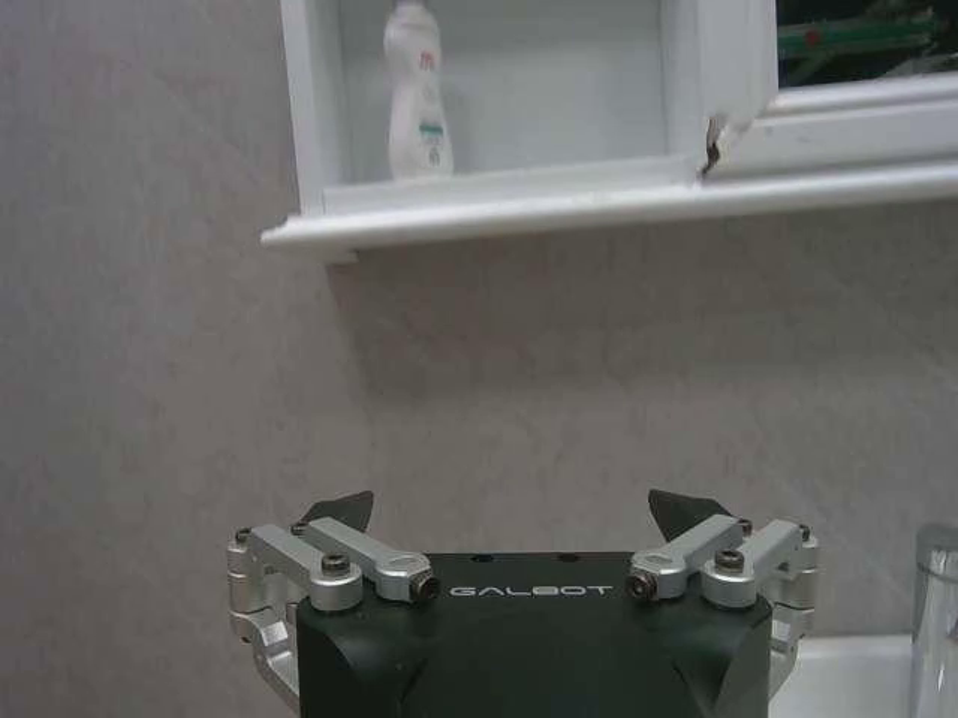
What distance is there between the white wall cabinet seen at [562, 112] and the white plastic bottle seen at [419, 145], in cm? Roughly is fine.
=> 15 centimetres.
